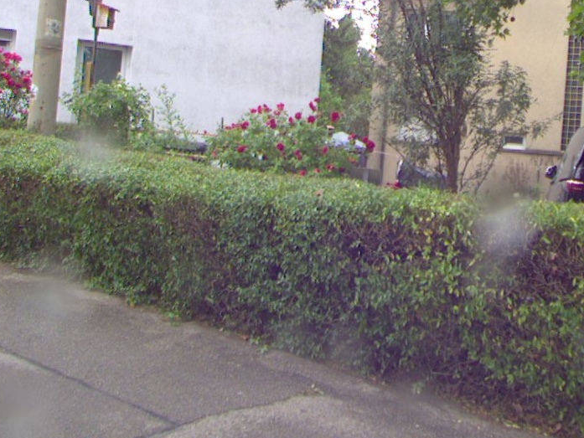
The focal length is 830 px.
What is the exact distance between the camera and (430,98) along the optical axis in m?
6.77

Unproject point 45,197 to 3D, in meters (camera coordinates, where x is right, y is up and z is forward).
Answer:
(-1.91, 0.17, 6.62)

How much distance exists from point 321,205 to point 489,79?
2.54m

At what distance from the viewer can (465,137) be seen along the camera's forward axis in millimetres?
7316

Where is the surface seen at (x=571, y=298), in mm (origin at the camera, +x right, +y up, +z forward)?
(1392, -382, 4063)

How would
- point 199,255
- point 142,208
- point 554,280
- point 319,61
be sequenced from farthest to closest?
1. point 319,61
2. point 142,208
3. point 199,255
4. point 554,280

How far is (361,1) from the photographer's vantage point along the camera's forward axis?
7.00 meters

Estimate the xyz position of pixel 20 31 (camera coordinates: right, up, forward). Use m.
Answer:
(-4.40, 2.96, 13.62)

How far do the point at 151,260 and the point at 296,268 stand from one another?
194cm

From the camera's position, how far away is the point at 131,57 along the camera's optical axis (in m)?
14.5

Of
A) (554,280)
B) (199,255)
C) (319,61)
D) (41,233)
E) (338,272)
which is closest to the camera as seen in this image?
(554,280)

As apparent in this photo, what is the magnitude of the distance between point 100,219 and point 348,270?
7.49ft

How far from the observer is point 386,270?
15.2 ft

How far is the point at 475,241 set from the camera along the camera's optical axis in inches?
167

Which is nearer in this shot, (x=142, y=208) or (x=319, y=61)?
(x=142, y=208)

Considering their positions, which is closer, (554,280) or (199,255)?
(554,280)

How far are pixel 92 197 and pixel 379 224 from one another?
8.30 feet

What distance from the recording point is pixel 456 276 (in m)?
4.31

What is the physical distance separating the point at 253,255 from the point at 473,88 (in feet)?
8.55

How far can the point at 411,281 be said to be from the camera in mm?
4571

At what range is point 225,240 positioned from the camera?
211 inches

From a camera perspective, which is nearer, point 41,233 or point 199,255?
point 199,255

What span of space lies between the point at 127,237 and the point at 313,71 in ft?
32.1
